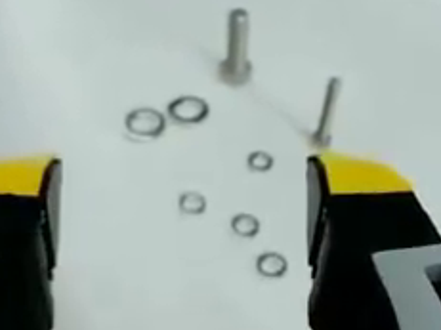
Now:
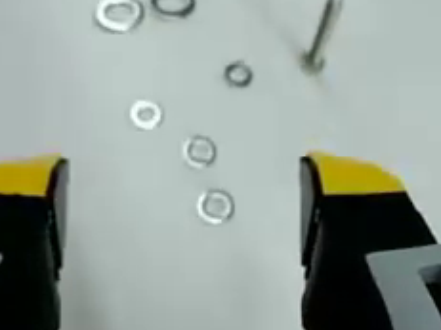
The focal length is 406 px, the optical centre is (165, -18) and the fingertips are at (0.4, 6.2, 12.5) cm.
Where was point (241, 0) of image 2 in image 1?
[248, 100]
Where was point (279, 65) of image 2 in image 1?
[293, 148]
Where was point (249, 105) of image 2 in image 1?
[275, 183]
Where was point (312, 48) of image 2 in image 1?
[318, 128]
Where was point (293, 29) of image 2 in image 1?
[299, 116]
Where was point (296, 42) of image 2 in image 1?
[304, 126]
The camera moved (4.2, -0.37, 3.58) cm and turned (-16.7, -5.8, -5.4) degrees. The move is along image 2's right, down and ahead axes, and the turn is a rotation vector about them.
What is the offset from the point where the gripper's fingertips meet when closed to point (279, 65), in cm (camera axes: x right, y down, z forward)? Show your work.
In image 1: (293, 148)
Lens distortion: too large to triangulate
Estimated depth ≈ 25.3 cm
Right of the camera ≈ 7.4 cm
Down from the camera ≈ 5.4 cm
Offset = (right, down, depth) - fingertips = (7.4, 5.4, 25.3) - (0.4, 6.2, 12.5) = (7.0, -0.8, 12.8) cm
If I closed now, would that point be between the fingertips? no
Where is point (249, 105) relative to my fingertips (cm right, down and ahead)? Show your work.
In image 1: (275, 183)
Lens distortion: too large to triangulate
Estimated depth ≈ 23.0 cm
Right of the camera ≈ 4.9 cm
Down from the camera ≈ 7.4 cm
Offset = (right, down, depth) - fingertips = (4.9, 7.4, 23.0) - (0.4, 6.2, 12.5) = (4.5, 1.2, 10.5) cm
If I closed now, would that point be between the fingertips? no
